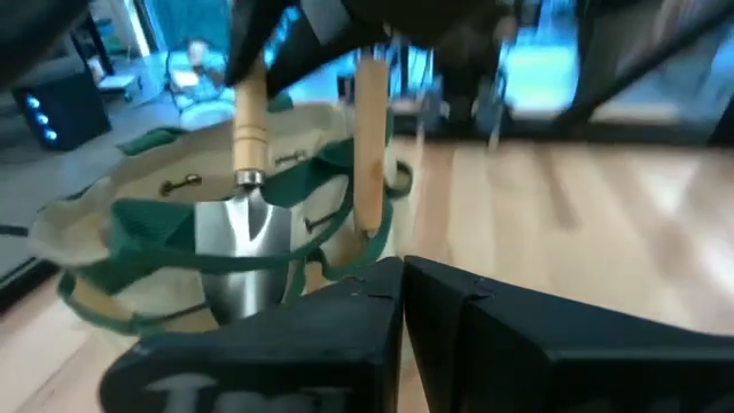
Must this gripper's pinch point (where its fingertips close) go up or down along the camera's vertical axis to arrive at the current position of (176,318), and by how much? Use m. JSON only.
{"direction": "down", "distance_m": 0.028}

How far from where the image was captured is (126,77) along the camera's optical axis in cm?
377.5

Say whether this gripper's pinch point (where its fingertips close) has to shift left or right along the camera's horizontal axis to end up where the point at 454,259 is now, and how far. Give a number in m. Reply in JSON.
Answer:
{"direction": "right", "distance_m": 0.068}

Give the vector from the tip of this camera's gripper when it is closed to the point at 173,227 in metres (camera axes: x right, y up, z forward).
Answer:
(-0.091, 0.012, 0.042)

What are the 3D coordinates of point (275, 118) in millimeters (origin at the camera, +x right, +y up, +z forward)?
(-67, 65, 264)

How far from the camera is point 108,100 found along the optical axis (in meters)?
3.73

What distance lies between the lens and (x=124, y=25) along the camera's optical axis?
13.430 feet

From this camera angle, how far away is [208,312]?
16.2cm

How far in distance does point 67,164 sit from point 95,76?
1579mm

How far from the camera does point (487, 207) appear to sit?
41.1 centimetres

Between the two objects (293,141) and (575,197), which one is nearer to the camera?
(293,141)

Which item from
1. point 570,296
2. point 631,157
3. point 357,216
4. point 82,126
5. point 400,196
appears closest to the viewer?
point 357,216

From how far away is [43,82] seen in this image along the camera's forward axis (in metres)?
2.63

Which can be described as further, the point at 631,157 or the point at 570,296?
the point at 631,157

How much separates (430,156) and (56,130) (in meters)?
3.32

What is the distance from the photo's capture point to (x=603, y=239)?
0.35 m

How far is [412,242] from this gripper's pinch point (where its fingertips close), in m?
0.26

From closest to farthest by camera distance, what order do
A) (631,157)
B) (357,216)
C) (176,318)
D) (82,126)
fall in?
(176,318) < (357,216) < (631,157) < (82,126)

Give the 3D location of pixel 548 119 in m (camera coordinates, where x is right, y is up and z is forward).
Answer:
(0.265, 0.133, 0.546)

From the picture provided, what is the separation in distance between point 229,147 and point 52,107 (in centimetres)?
336.1

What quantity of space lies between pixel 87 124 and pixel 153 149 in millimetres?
3517

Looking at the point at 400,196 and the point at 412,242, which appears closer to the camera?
the point at 400,196

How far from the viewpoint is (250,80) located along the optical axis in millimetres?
192

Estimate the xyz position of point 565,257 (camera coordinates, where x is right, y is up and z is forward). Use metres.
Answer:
(0.179, -0.043, 0.336)

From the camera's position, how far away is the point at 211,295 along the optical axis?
0.16 meters

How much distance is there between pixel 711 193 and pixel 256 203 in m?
0.49

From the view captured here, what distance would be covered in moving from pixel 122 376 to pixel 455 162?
49.6 cm
